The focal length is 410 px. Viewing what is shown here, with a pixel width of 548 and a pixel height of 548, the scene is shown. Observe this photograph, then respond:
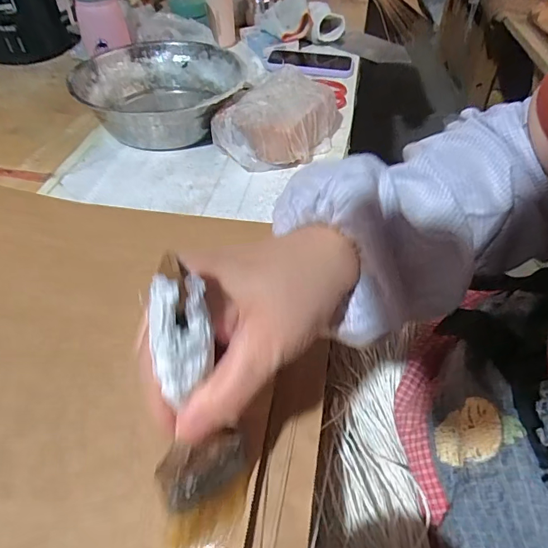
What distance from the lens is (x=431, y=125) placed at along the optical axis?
187.2cm

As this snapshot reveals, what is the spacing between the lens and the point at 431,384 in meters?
0.372

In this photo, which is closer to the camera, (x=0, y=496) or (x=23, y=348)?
(x=0, y=496)

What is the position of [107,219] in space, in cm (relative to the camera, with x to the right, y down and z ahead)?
(-17.4, -5.7, 43.2)

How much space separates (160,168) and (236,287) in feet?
1.305

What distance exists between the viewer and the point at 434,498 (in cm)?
31.4

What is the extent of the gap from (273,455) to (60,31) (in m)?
0.880

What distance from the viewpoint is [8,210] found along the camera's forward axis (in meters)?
0.420

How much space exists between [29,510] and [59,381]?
8.5cm

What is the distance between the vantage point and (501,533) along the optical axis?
251mm

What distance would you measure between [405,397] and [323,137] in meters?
0.360

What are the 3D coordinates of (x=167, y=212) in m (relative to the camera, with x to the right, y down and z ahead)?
(-0.117, -0.067, 0.456)

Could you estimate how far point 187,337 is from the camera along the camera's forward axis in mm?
162

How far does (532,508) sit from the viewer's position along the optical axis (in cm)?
23.8

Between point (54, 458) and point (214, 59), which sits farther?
point (214, 59)

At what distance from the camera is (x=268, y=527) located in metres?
0.250

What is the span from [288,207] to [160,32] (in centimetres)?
61.5

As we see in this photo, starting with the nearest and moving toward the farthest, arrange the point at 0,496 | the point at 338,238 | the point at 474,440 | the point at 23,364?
the point at 338,238
the point at 0,496
the point at 474,440
the point at 23,364

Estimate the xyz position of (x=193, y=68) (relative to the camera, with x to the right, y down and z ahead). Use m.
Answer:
(-0.126, -0.323, 0.651)

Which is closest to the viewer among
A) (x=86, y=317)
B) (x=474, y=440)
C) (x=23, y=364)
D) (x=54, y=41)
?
(x=474, y=440)

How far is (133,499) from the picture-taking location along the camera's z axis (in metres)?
0.245

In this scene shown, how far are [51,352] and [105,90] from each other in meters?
0.448

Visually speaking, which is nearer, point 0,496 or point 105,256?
point 0,496
